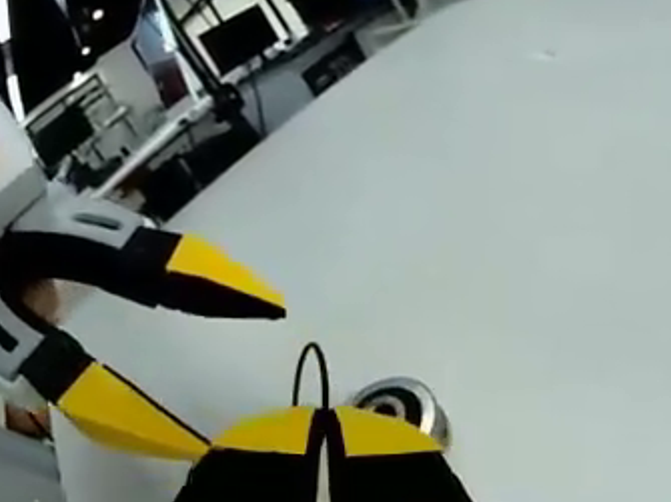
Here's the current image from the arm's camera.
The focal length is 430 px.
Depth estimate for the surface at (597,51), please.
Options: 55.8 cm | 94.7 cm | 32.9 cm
32.9 cm

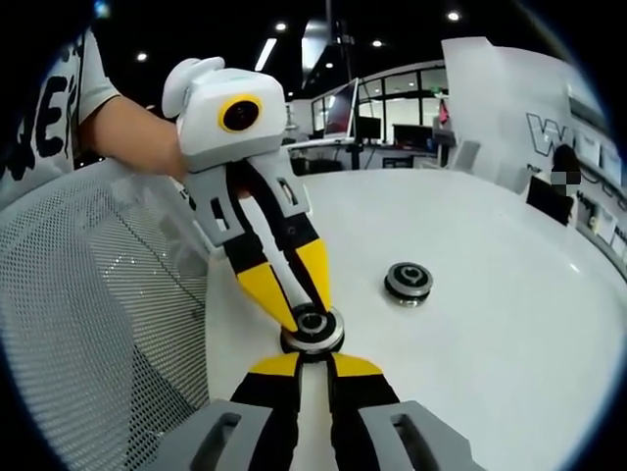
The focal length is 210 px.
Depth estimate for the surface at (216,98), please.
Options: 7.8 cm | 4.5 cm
7.8 cm

